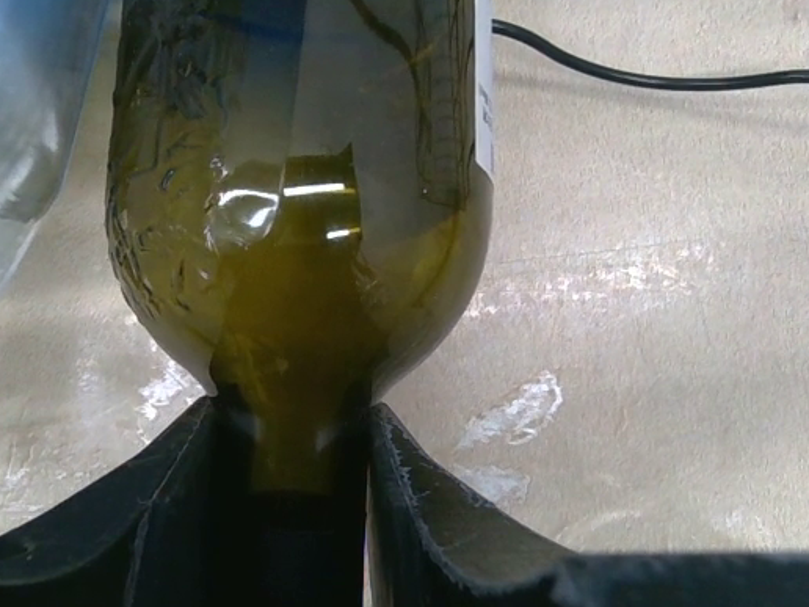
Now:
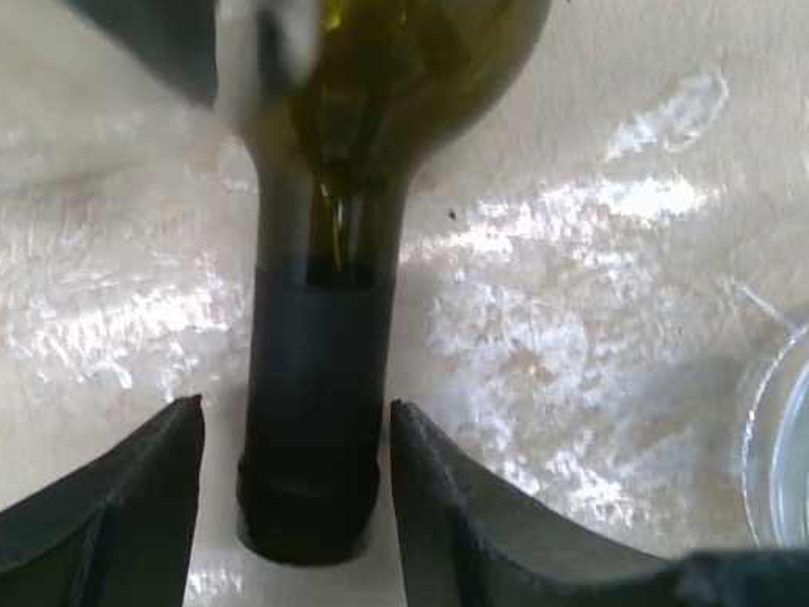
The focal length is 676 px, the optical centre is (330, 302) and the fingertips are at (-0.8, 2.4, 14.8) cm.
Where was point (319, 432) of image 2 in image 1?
out of view
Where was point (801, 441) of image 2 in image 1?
out of view
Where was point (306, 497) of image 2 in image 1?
out of view
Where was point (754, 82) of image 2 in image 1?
[583, 391]
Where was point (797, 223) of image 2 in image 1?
[612, 512]
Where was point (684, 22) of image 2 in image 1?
[528, 337]
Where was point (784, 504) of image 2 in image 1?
out of view
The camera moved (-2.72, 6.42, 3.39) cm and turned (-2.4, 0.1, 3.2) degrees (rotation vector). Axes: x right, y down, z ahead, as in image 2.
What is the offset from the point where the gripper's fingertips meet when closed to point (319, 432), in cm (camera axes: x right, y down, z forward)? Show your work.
In image 1: out of view, so can't triangulate
Depth by eye: about 13.1 cm
Right of the camera = (x - centre x) * depth / focal length = (319 - 330) * 13.1 / 676 = -0.2 cm
Down from the camera = (y - centre y) * depth / focal length = (432 - 302) * 13.1 / 676 = 2.5 cm
From the fingertips = (right, down, depth) - fingertips = (-0.2, 2.5, 13.1) - (-0.8, 2.4, 14.8) = (0.6, 0.1, -1.7) cm
If I closed now, would that point be between the fingertips? maybe
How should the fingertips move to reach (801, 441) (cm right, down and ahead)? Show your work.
In image 1: out of view, so can't triangulate
Depth by eye: about 13.0 cm
Right of the camera = (x - centre x) * depth / focal length = (801 - 330) * 13.0 / 676 = 9.1 cm
Down from the camera = (y - centre y) * depth / focal length = (441 - 302) * 13.0 / 676 = 2.7 cm
From the fingertips = (right, down, depth) - fingertips = (9.1, 2.7, 13.0) - (-0.8, 2.4, 14.8) = (9.9, 0.3, -1.8) cm
If I closed now, would that point be between the fingertips? no
